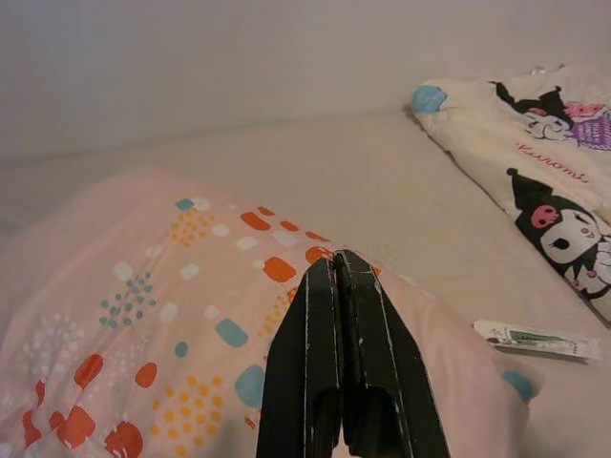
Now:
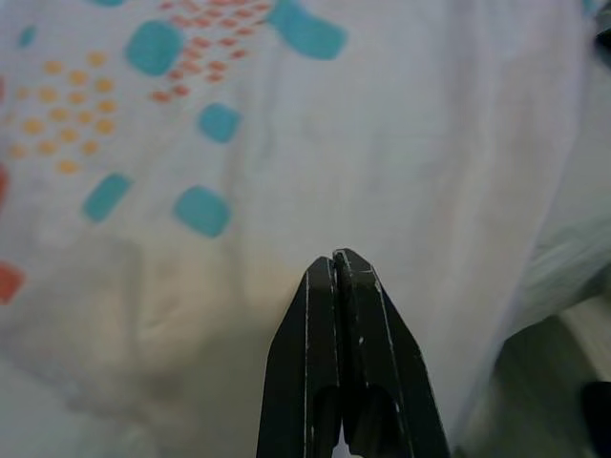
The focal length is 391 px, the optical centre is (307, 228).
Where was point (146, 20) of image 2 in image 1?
[253, 362]
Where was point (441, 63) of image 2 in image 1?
hidden
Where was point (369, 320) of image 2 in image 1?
on the gripper
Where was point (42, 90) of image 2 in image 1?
[181, 388]
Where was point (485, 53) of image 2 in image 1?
[448, 433]
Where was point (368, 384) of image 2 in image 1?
on the gripper
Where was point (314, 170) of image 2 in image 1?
out of view
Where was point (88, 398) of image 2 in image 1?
out of view
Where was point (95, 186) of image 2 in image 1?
out of view
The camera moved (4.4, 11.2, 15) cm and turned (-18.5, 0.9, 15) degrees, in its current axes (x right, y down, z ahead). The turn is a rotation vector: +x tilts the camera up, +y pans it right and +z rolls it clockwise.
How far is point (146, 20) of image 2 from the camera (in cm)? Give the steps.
In image 1: (253, 362)
Lens distortion: small
With the camera's turn undone = (253, 362) rotated by (18.5, -0.9, -15) degrees = (269, 242)
Shift in y = 242 - 20 = 222 px
Pixels from centre = 242 - 228 = 14 px
Depth = (focal length * move down - pixels from centre * move ahead) / shift = (391 * 11.2 - 14 * 15) / 222 = (4379.2 - 210) / 222 = 4169.2 / 222 = 18.8 cm
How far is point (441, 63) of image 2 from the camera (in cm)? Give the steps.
In image 1: hidden, so can't triangulate
Estimated depth: about 18.1 cm
